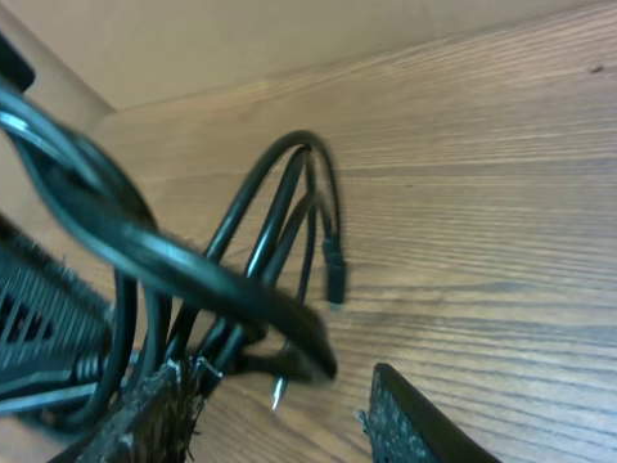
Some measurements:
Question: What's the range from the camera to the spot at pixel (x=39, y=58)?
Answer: 0.772 meters

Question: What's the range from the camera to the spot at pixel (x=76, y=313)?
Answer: 0.128 meters

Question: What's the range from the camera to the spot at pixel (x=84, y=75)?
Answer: 0.766 meters

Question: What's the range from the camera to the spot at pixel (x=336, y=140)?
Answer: 0.426 meters

